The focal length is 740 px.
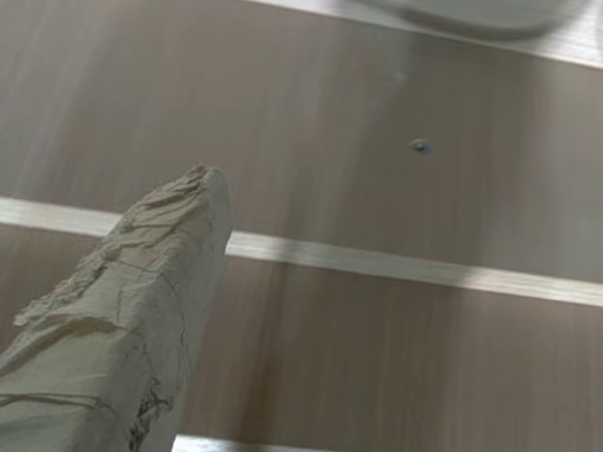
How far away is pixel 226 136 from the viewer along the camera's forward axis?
1.008 ft

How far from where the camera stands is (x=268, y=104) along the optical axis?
31.5cm

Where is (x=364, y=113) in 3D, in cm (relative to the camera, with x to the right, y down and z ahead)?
(2.7, -4.8, 31.6)

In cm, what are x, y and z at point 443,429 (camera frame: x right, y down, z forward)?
(5.1, 7.3, 26.1)

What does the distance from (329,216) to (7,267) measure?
11.4 cm

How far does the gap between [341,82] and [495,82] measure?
69 mm

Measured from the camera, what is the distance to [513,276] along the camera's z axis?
0.286 m

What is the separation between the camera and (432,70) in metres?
0.326

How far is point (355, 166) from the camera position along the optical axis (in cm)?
30.5

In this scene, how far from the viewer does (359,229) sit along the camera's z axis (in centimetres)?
29.5

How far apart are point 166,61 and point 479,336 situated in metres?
0.168

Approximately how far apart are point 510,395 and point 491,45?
161 millimetres

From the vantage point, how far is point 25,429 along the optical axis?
0.081 meters

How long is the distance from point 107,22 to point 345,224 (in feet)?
0.423

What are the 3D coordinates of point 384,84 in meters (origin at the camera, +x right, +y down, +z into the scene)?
(0.036, -0.062, 0.322)

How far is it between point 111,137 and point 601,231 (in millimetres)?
198

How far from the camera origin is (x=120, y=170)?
299mm

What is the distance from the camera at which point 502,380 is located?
0.270 m
